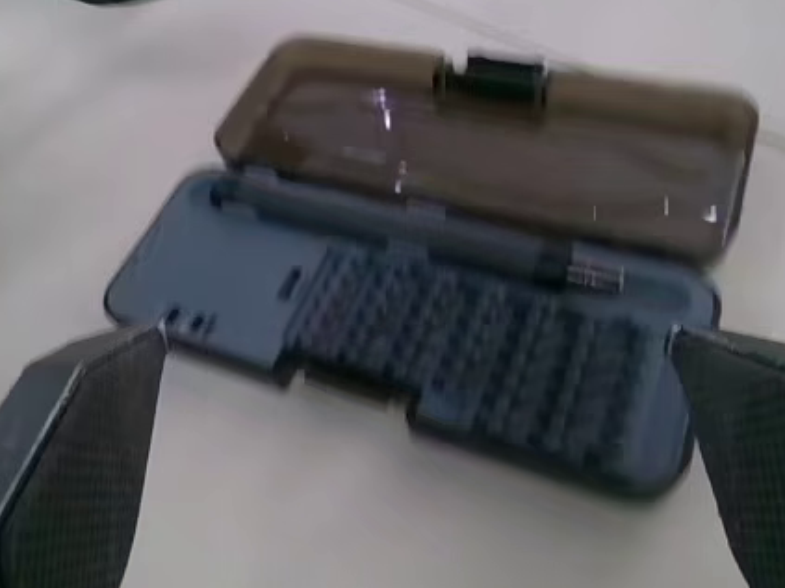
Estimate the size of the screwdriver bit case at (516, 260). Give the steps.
Real span ≈ 20.4 cm
Endpoints: (176, 191), (716, 301)
Span in the image = sqrt((716 - 176)^2 + (301 - 191)^2) = 551 px
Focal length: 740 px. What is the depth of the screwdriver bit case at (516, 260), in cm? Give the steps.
Distance from the camera = focal length * real span / span in the image = 740 * 20.4 / 551 = 27.4 cm
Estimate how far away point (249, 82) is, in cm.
34.8
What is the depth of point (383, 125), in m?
0.317
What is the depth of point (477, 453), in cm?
22.9
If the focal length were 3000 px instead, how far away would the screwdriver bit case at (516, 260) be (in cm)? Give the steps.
Distance from the camera = focal length * real span / span in the image = 3000 * 20.4 / 551 = 111.1 cm
